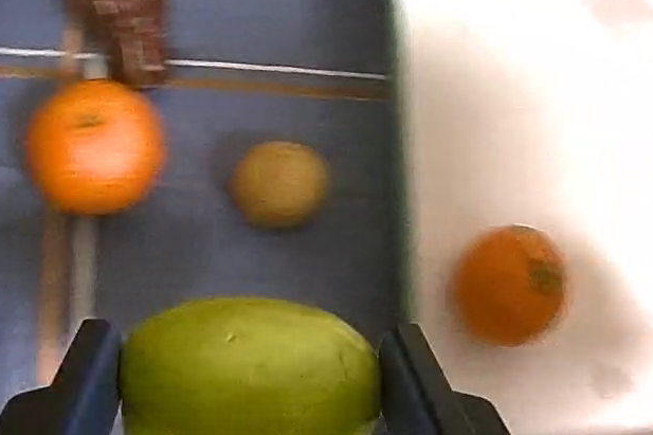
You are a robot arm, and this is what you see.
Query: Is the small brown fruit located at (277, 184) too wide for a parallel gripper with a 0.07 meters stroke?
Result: No
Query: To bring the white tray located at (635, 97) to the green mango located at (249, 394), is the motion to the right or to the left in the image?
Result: Left
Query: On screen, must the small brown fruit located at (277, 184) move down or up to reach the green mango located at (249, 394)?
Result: Down
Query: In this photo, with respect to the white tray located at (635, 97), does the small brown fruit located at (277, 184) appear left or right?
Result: Left
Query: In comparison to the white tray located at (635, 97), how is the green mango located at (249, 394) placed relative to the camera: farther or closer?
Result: Closer
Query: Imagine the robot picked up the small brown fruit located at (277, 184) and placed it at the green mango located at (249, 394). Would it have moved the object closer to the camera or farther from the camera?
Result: Closer
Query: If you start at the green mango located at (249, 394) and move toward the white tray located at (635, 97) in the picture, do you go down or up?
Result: Up
